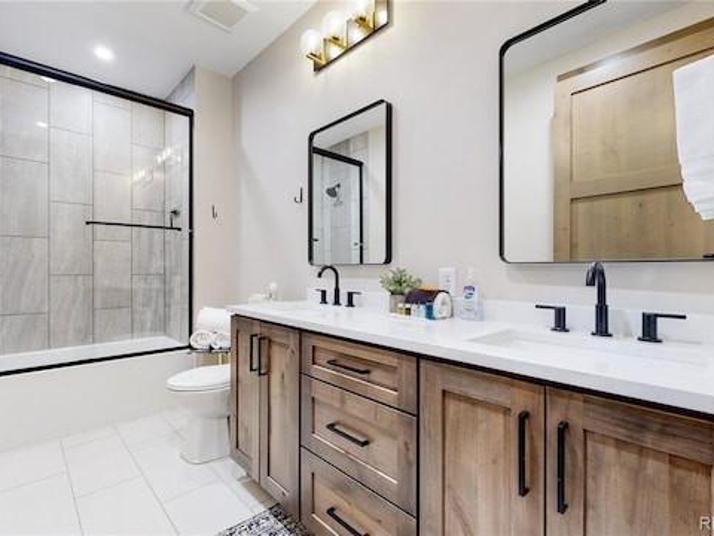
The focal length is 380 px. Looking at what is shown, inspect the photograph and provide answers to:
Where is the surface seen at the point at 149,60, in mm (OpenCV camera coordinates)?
(-1556, -1548, 2659)

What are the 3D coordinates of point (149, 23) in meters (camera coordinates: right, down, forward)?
(-1.32, -1.54, 2.25)

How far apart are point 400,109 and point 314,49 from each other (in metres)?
0.76

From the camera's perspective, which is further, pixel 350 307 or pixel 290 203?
pixel 290 203

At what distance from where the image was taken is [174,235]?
9.91ft

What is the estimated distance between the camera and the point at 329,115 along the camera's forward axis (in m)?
2.16

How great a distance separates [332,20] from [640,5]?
4.56 ft

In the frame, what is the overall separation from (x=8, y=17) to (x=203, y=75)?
3.86 feet

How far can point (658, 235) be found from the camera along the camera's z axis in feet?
3.82

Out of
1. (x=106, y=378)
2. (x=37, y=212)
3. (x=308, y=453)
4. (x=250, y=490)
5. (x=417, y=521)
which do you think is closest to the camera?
(x=417, y=521)

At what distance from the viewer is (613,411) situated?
29.3 inches

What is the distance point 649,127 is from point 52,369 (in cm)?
303

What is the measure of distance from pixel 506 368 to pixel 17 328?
11.2 ft

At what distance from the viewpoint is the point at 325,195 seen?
218 cm

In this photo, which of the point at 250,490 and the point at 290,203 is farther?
the point at 290,203

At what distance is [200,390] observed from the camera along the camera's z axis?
1.87m

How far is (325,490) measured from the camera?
1295 millimetres

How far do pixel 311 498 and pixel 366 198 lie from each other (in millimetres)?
1343

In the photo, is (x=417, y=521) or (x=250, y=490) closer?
(x=417, y=521)

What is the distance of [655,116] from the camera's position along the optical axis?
1.17m

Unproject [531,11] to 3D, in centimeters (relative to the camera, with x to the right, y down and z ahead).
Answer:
(62, -92, 142)

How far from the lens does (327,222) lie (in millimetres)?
2163

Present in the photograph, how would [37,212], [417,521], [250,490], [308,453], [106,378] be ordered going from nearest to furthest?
[417,521] → [308,453] → [250,490] → [106,378] → [37,212]
